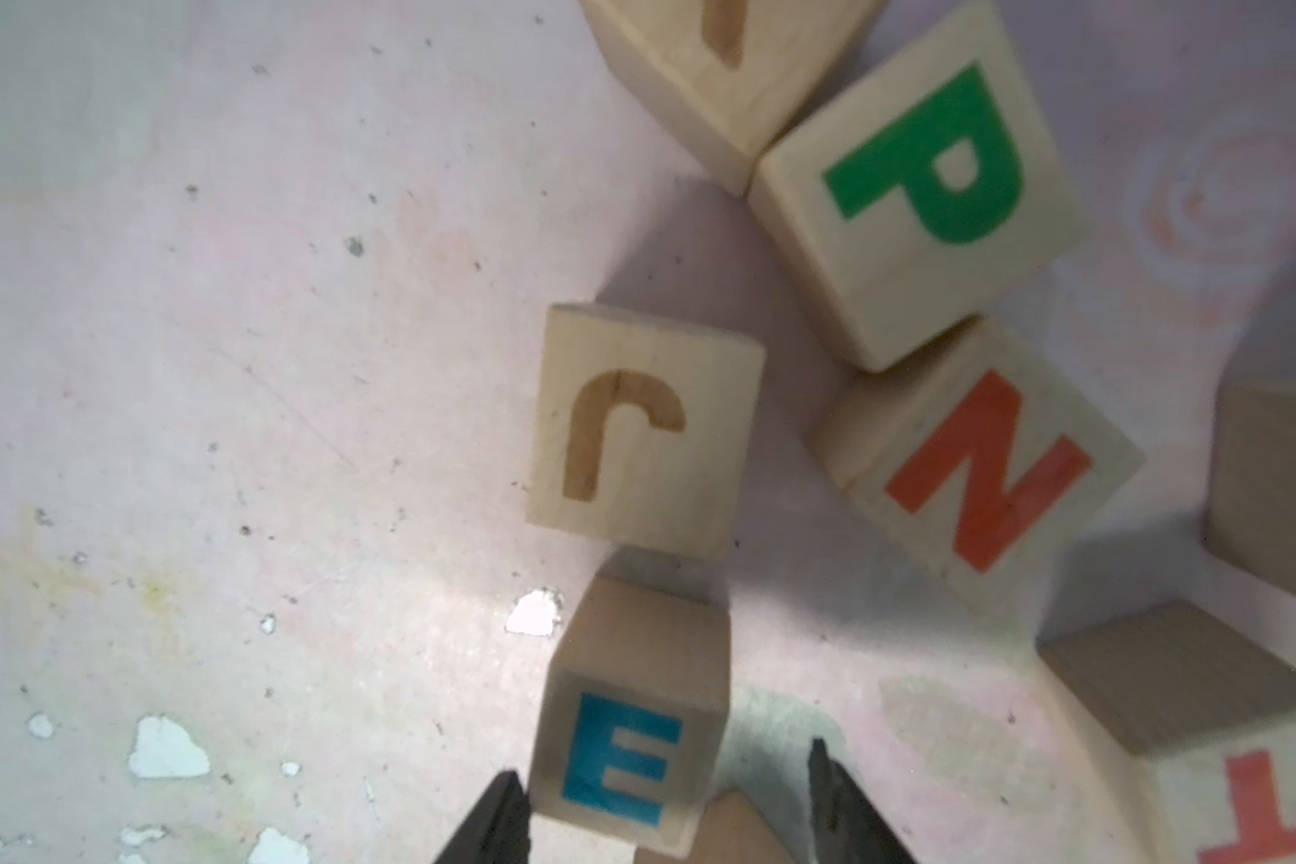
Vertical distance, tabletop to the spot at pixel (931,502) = 2.8 centimetres.
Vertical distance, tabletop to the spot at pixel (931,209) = 2.9 centimetres.
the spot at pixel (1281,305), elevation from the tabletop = 0.0 centimetres.
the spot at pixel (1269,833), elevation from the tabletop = 2.8 centimetres.
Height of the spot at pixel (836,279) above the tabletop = 2.9 centimetres.
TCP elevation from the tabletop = 2.7 centimetres.
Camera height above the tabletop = 10.6 centimetres.
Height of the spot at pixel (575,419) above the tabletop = 2.9 centimetres.
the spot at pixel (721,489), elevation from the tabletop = 2.9 centimetres.
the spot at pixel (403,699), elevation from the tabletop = 0.0 centimetres.
